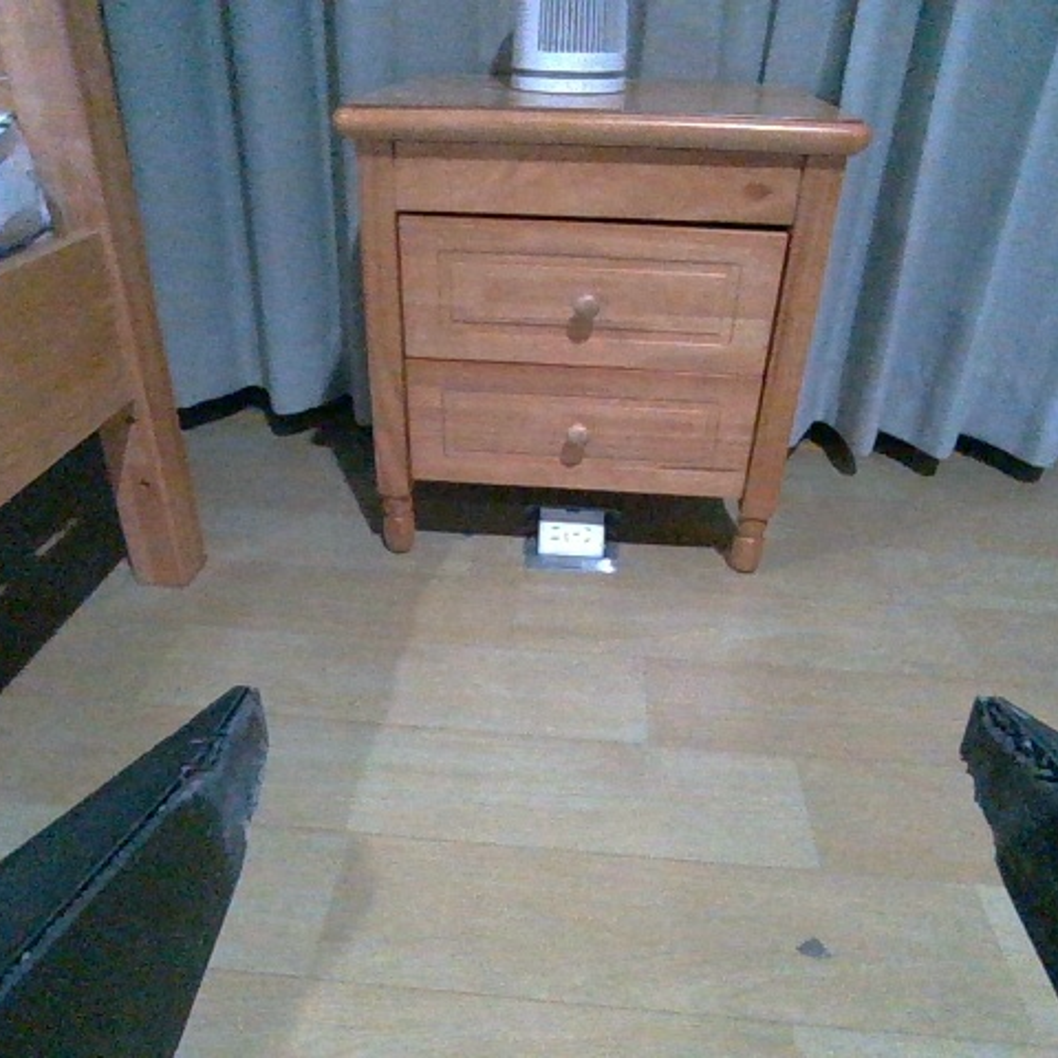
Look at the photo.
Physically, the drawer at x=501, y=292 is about 37 centimetres in length.
